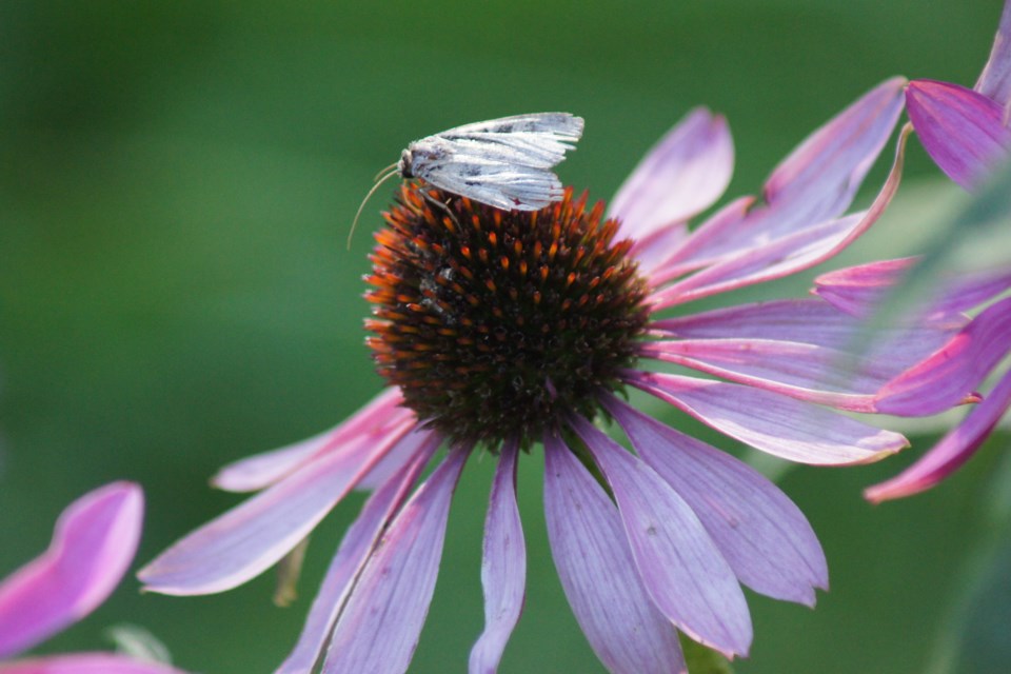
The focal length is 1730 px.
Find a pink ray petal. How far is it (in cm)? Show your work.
Location: (810, 358)
Opposite edges: (642, 355), (962, 323)
Span in pixels = √((962 - 642)² + (355 - 323)²) = 322 px
True span ≈ 3.4 cm
Distance from the camera = focal length × true span / span in pixels = 1730 × 3.4 / 322 = 18.3 cm
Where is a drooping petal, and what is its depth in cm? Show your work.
Location: (811, 328)
Opposite edges: (650, 324), (953, 334)
Span in pixels = √((953 - 650)² + (334 - 324)²) = 303 px
True span ≈ 3.4 cm
Distance from the camera = focal length × true span / span in pixels = 1730 × 3.4 / 303 = 19.4 cm
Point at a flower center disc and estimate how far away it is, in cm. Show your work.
Location: (502, 313)
Opposite edges: (365, 296), (643, 330)
Span in pixels = √((643 - 365)² + (330 - 296)²) = 280 px
True span ≈ 3.3 cm
Distance from the camera = focal length × true span / span in pixels = 1730 × 3.3 / 280 = 20.4 cm
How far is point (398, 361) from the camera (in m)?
0.213
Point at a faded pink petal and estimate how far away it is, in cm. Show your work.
Location: (773, 420)
Opposite edges: (626, 378), (906, 445)
Span in pixels = √((906 - 626)² + (445 - 378)²) = 288 px
True span ≈ 3.0 cm
Distance from the camera = focal length × true span / span in pixels = 1730 × 3.0 / 288 = 18.0 cm
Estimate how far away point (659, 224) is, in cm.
23.2
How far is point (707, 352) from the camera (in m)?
0.198
